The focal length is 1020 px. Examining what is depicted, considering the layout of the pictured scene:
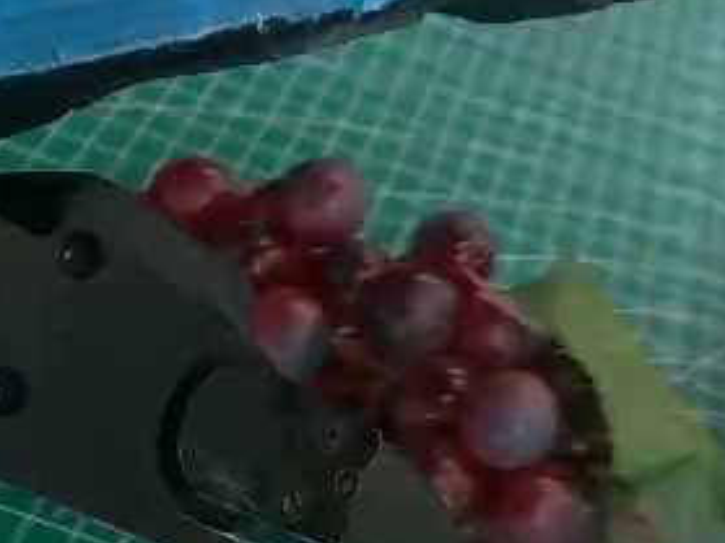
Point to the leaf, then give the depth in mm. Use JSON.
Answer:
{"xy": [682, 492], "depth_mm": 190}

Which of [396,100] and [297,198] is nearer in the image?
[297,198]

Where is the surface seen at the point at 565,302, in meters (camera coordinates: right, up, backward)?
(0.042, -0.006, -0.206)

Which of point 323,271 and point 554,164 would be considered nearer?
point 323,271

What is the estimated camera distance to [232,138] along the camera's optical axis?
0.295 meters

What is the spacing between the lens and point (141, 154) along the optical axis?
286mm

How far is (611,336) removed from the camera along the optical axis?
0.201 metres

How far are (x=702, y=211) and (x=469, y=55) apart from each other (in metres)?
0.093

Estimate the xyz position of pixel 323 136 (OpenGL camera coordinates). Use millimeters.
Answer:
(-11, 40, -302)

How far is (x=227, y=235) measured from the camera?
209 mm

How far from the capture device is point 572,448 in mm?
189

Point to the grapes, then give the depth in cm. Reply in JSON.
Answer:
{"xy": [411, 370], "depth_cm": 19.8}

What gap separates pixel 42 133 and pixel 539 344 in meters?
0.158

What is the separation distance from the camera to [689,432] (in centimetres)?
19.0

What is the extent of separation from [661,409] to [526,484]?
31mm

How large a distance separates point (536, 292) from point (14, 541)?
116 mm

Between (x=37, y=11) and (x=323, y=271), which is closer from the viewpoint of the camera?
(x=37, y=11)

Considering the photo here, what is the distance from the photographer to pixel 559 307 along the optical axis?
0.204 metres

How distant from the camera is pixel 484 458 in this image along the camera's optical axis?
0.186m
